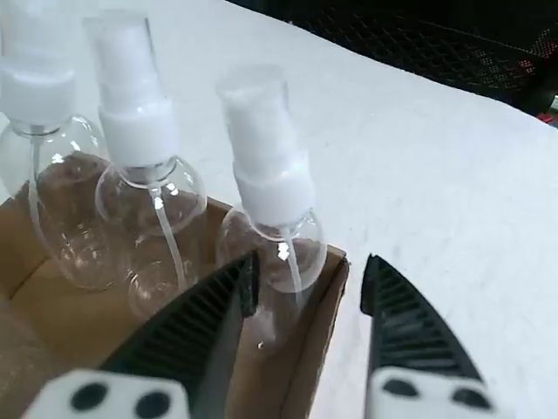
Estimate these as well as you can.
distance camera to point (x=22, y=328)	21.1 cm.
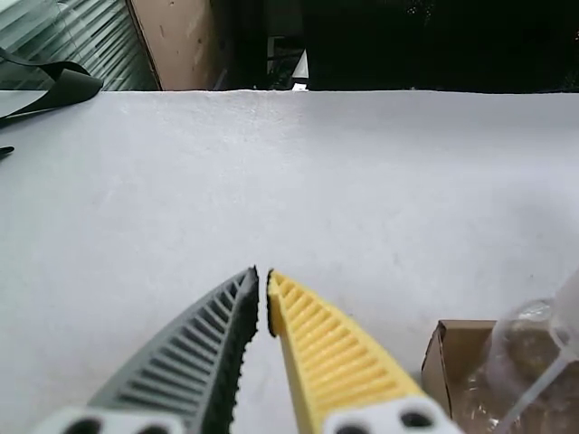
distance camera to the box at (x=457, y=357)	17.8 cm.
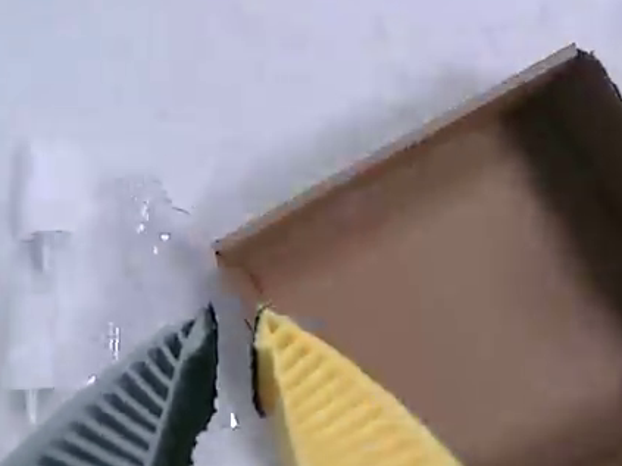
distance camera to the cardboard box at (x=384, y=156)	25.6 cm.
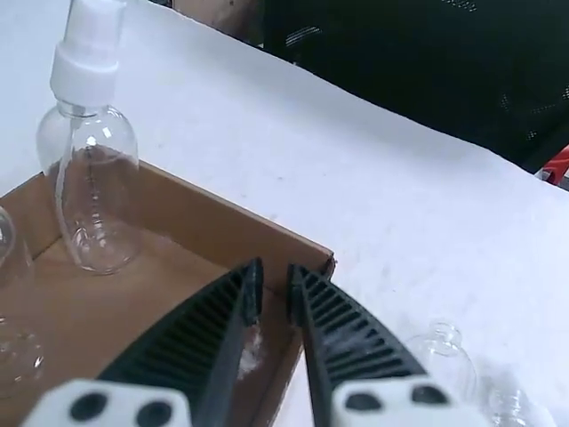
distance camera to the uncapped bottle at (x=444, y=350)	23.7 cm.
